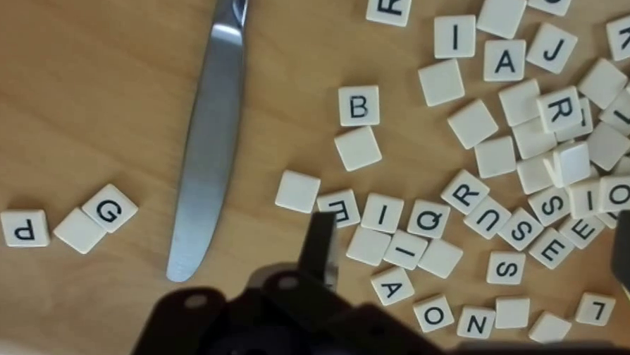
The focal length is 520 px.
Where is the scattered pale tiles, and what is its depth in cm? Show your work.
Location: (455, 36)
Endpoints: (454, 15), (455, 58)
Apparent size = sqrt((455 - 454)^2 + (58 - 15)^2) = 43 px
Actual size ≈ 1.9 cm
Depth = focal length * actual size / apparent size = 520 * 1.9 / 43 = 23.0 cm
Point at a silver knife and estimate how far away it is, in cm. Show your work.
Location: (211, 134)
Endpoints: (196, 91), (242, 99)
Apparent size = sqrt((242 - 196)^2 + (99 - 91)^2) = 47 px
Actual size ≈ 2.1 cm
Depth = focal length * actual size / apparent size = 520 * 2.1 / 47 = 23.2 cm
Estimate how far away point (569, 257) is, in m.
0.283
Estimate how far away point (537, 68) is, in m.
0.247
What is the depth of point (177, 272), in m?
0.269
